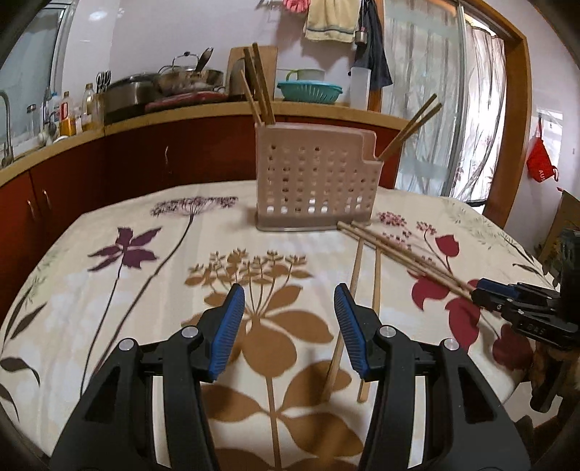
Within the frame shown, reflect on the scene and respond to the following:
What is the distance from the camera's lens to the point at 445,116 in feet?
3.607

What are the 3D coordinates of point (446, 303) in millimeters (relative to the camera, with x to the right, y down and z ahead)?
(175, 78, 197)

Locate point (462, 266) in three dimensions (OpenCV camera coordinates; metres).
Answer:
(0.257, 0.048, 0.256)

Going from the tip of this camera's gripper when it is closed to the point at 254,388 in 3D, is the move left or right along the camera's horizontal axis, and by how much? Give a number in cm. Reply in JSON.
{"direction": "left", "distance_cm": 2.5}

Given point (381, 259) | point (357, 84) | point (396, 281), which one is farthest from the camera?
point (357, 84)

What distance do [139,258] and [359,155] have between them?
31.6 cm

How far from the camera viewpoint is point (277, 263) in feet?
0.829

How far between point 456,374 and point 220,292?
0.667 feet

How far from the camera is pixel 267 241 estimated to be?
0.290 metres

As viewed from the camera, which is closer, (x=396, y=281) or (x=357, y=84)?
(x=396, y=281)

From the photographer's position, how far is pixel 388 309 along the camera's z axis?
0.643ft

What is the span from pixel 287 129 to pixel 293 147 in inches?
0.95

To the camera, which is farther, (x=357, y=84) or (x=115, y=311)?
(x=357, y=84)

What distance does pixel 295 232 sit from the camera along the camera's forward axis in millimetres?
313

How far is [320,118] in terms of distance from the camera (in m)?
0.565

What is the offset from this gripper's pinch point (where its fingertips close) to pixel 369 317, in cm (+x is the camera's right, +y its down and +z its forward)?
(3.4, 0.1, -4.4)

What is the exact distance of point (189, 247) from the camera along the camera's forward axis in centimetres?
26.8

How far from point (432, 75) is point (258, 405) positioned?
1764 millimetres

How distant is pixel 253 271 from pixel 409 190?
4.919 ft

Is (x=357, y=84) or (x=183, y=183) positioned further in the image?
(x=357, y=84)

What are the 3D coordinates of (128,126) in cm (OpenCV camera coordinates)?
(-56.9, -37.6, 56.4)

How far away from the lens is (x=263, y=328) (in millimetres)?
176

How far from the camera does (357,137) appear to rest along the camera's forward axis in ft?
0.840

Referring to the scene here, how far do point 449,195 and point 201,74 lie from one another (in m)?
1.672

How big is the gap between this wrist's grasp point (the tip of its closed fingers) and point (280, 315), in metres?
0.071

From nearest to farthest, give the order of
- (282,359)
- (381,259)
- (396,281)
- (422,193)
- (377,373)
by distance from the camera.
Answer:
(377,373)
(282,359)
(396,281)
(381,259)
(422,193)

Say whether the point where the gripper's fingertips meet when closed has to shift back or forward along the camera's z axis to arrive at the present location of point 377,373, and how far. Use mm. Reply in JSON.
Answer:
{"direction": "back", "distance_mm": 69}
